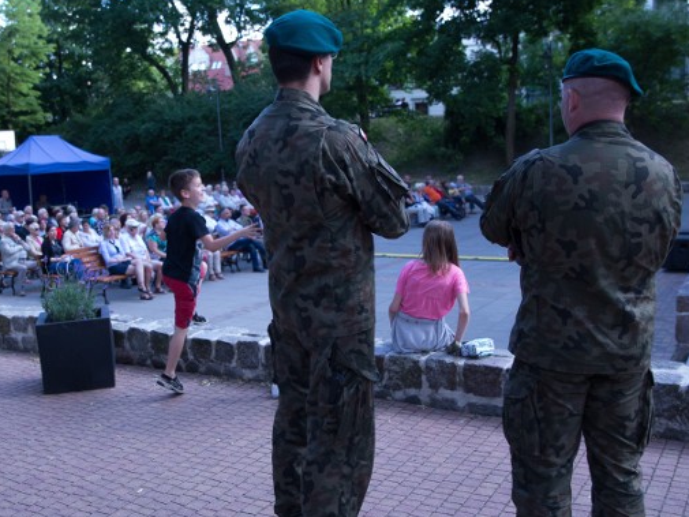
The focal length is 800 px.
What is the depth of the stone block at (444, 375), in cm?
557.4
